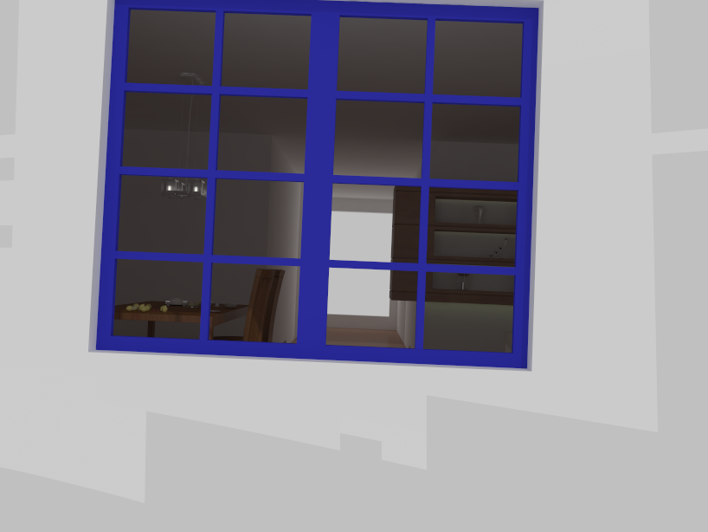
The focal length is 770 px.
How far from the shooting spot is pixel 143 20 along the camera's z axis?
4507mm

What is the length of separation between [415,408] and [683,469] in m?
1.04

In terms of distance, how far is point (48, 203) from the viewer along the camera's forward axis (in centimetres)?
297

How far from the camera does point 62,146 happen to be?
117 inches

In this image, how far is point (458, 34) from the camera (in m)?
4.52

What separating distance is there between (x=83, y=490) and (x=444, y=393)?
143cm

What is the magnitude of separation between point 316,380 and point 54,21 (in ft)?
5.68

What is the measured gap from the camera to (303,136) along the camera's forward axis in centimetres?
820

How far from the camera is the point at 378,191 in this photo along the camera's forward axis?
13430 mm

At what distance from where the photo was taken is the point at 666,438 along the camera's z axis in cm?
292

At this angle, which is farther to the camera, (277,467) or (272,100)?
(272,100)

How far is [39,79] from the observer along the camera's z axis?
2973 millimetres

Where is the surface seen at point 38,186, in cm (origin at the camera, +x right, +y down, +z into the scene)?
(-122, -31, 297)

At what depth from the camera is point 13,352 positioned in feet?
9.73

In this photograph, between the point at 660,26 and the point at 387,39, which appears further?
the point at 387,39

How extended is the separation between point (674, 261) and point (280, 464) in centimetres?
169

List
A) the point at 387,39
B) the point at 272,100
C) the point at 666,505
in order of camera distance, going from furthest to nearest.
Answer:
1. the point at 272,100
2. the point at 387,39
3. the point at 666,505

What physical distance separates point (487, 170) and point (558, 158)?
527 cm

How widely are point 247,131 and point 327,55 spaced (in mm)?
5126

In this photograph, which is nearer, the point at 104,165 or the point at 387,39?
the point at 104,165

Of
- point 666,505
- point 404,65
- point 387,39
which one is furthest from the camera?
point 404,65

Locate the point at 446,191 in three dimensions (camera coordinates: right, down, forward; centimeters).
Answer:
(94, -76, 777)

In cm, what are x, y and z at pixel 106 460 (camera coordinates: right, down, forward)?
(-95, 74, 295)
